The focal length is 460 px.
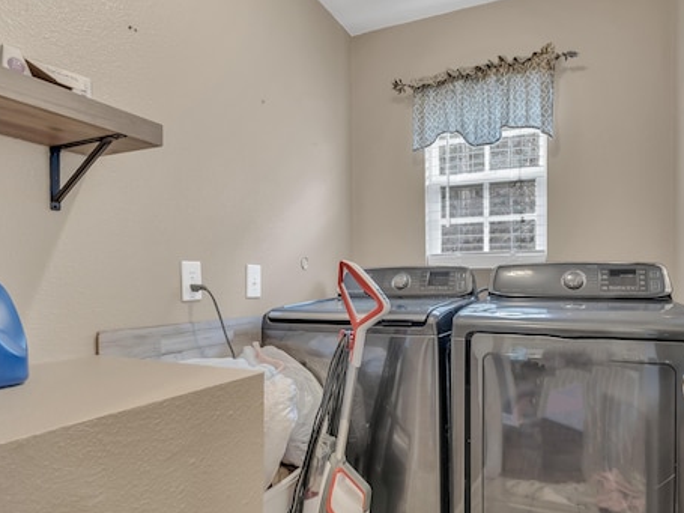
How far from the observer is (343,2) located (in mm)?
2452

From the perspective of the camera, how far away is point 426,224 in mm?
2563

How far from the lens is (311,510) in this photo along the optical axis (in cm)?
133

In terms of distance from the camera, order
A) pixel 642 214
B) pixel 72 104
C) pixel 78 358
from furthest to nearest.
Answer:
pixel 642 214 > pixel 78 358 > pixel 72 104

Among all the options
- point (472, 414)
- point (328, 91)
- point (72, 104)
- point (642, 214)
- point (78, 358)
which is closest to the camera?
point (72, 104)

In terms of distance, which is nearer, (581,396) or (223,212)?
(581,396)

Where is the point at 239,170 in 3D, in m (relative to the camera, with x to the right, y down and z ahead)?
(-0.39, -0.34, 1.84)

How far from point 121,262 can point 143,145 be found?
378 millimetres

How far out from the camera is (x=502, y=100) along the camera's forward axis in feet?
7.60

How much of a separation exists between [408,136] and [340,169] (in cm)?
44

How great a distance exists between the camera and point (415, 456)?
151 cm

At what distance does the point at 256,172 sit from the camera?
193 cm

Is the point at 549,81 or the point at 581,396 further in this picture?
the point at 549,81

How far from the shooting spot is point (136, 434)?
707 mm

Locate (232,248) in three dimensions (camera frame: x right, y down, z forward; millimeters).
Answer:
(-411, -28, 1787)

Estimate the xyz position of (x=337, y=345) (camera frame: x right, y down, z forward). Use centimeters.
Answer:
(-1, 30, 157)

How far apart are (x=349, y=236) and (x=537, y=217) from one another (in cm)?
106

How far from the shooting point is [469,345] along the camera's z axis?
4.93 ft

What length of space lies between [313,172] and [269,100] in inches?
17.3

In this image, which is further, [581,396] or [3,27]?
[581,396]

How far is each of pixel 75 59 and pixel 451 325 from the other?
4.51 feet

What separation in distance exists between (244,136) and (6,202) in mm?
903

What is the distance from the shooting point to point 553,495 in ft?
4.58
